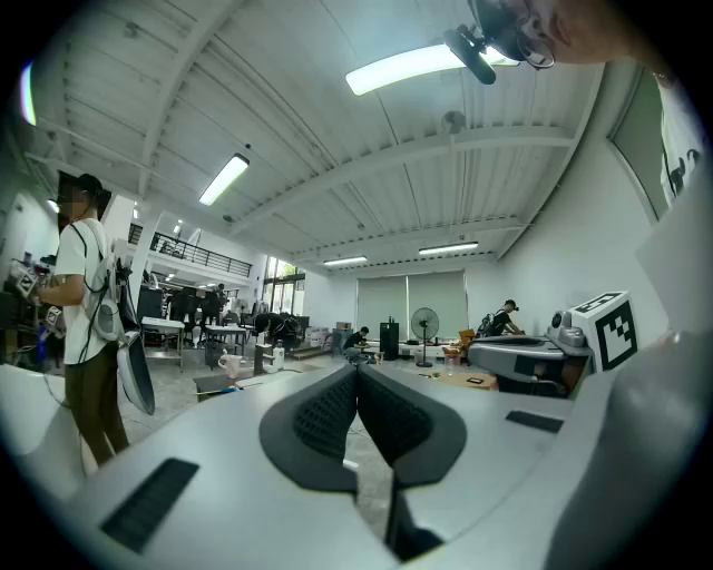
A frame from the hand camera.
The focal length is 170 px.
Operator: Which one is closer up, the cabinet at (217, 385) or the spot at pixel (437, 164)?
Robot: cabinet at (217, 385)
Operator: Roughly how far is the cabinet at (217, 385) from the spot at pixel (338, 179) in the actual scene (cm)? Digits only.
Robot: 227.3
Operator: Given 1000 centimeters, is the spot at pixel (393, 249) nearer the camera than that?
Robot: Yes.
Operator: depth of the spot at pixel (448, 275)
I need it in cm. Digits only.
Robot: 493.7
